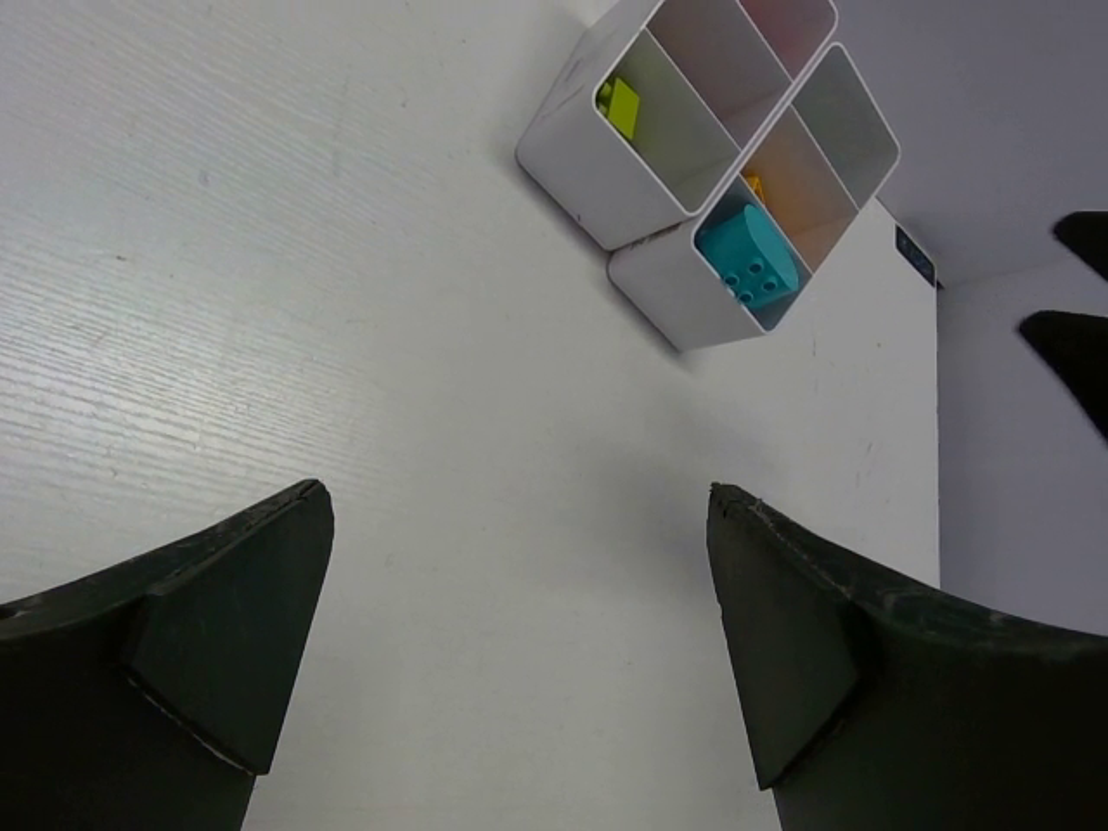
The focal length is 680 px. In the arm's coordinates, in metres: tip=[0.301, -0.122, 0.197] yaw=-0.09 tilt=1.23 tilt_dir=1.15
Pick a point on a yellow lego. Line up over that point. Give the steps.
Yellow lego: at (617, 103)
Going straight down, the gripper lands at: (238, 533)
Error right in the image ≈ 0.151 m
Error up in the image ≈ 0.236 m
Image right, in the arm's axes = (cos(yaw), sin(yaw)) = (cos(-0.09), sin(-0.09)) = (0.996, -0.090)
Image up, in the arm's axes = (-sin(yaw), cos(yaw)) = (0.090, 0.996)
Move = error right × image right + error up × image up = 0.151 × (0.996, -0.090) + 0.236 × (0.090, 0.996) = (0.172, 0.221) m
Goal = tip + move = (0.301, -0.122) + (0.172, 0.221) = (0.473, 0.099) m
Distance to move = √(0.172² + 0.221²) = 0.280 m
Lined up to begin with (within 0.02 m)? 0.280 ≥ 0.02, so no
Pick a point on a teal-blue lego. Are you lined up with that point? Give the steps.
Teal-blue lego: at (745, 246)
Going straight down, the gripper lands at: (238, 533)
Error right in the image ≈ 0.236 m
Error up in the image ≈ 0.170 m
Image right, in the arm's axes = (cos(yaw), sin(yaw)) = (cos(-0.09), sin(-0.09)) = (0.996, -0.090)
Image up, in the arm's axes = (-sin(yaw), cos(yaw)) = (0.090, 0.996)
Move = error right × image right + error up × image up = 0.236 × (0.996, -0.090) + 0.170 × (0.090, 0.996) = (0.250, 0.148) m
Goal = tip + move = (0.301, -0.122) + (0.250, 0.148) = (0.551, 0.026) m
Distance to move = √(0.250² + 0.148²) = 0.291 m
Lined up (within 0.02 m)? 0.291 ≥ 0.02, so no
